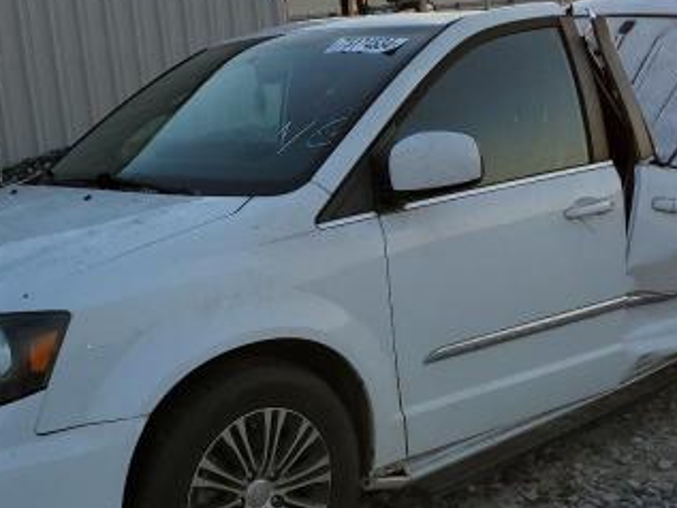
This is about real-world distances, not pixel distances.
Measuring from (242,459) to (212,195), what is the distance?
811mm

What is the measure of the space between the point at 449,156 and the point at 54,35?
7.65m

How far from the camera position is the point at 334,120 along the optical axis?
3.45 m

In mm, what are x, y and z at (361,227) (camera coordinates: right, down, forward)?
(69, -78, 3232)

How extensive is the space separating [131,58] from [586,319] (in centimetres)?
759

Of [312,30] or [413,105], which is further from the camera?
[312,30]

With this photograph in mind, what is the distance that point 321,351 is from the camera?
3.16 m

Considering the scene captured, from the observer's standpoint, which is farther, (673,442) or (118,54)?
(118,54)

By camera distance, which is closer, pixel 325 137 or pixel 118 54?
pixel 325 137

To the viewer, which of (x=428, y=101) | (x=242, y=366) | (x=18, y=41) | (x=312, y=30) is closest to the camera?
(x=242, y=366)

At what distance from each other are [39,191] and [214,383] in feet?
4.22

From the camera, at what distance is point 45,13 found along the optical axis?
10046 mm

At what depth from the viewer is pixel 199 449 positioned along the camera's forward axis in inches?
113

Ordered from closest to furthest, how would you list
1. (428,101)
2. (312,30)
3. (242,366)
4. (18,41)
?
(242,366) → (428,101) → (312,30) → (18,41)

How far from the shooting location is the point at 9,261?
2948 mm

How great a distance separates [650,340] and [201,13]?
779 cm

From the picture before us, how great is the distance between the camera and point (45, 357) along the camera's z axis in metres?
2.67

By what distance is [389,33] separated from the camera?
383cm

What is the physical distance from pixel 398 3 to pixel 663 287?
720 cm

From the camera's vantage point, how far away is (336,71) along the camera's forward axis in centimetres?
372

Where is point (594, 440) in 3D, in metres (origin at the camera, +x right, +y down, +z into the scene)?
(1.01, 0.74, 4.32)

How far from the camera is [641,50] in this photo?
18.7 ft

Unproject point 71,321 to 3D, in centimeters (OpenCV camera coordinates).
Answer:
(-65, 16, 270)
